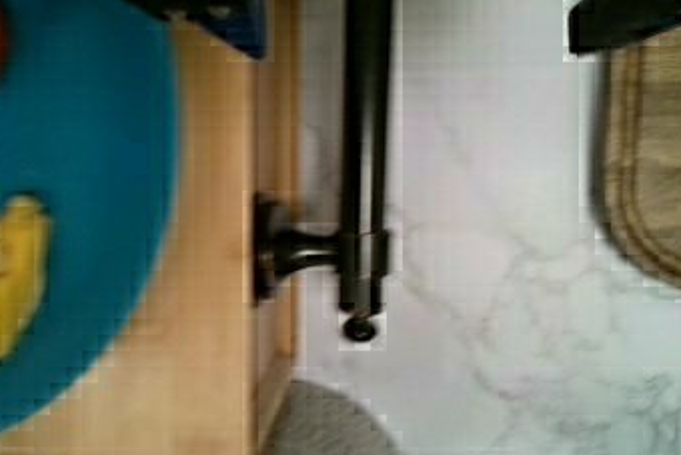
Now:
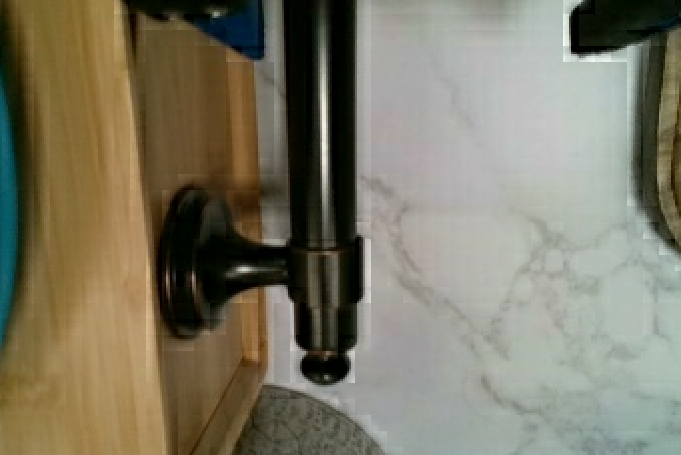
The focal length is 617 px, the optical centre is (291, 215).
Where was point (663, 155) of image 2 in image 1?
[611, 181]
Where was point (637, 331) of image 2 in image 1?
[598, 328]
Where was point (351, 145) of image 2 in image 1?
[384, 159]
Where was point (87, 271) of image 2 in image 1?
[202, 235]
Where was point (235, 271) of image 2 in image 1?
[296, 254]
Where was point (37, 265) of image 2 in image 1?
[165, 231]
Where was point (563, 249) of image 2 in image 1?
[538, 260]
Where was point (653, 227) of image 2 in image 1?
[607, 241]
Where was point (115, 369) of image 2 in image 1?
[215, 310]
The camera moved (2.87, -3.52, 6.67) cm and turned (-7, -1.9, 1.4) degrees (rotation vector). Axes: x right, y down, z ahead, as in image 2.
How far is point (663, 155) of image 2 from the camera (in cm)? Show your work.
Match in image 1: (611, 181)
Lens distortion: small
Without the rotation = (611, 181) rotated by (7, 1.9, -1.4) degrees = (641, 95)
Shift in y = 95 - 155 = -60 px
Pixels from centre = 95 - 215 = -120 px
Depth = (focal length * move down - pixels from centre * move ahead) / shift = (617 * (-3.52) - (-120) * 6.67) / (-60) = (-2171.84 - (-800.4)) / (-60) = -1371.44 / (-60) = 22.9 cm
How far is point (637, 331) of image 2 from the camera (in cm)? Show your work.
Match in image 1: (598, 328)
Lens distortion: small
Without the rotation = (598, 328) rotated by (7, 1.9, -1.4) degrees = (621, 245)
Shift in y = 245 - 331 = -86 px
Pixels from centre = 245 - 215 = 30 px
Depth = (focal length * move down - pixels from centre * move ahead) / shift = (617 * (-3.52) - 30 * 6.67) / (-86) = (-2171.84 - 200.1) / (-86) = -2371.94 / (-86) = 27.6 cm
